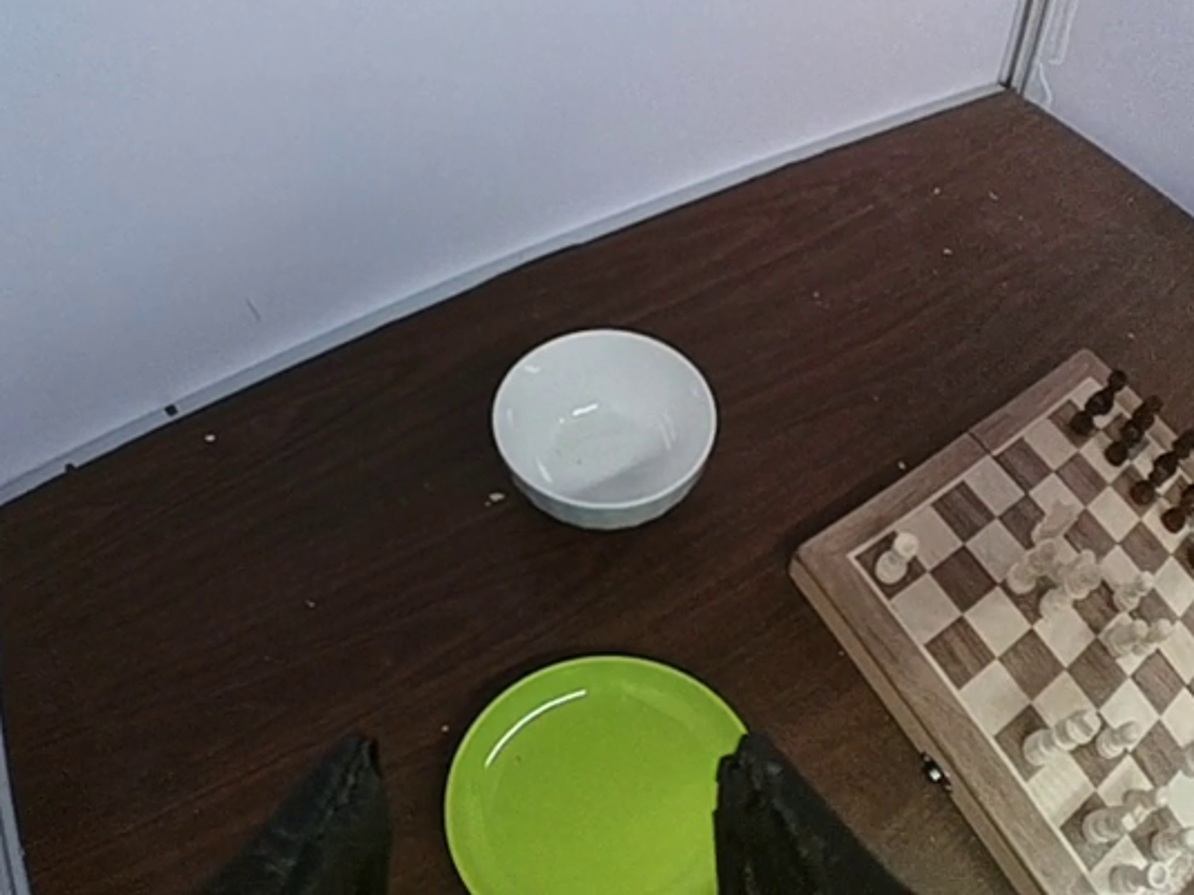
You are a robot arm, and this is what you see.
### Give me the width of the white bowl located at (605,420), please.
0.118 metres.

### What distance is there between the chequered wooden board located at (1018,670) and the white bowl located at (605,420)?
0.274 metres.

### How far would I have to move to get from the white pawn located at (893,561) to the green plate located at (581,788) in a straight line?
0.198 metres.

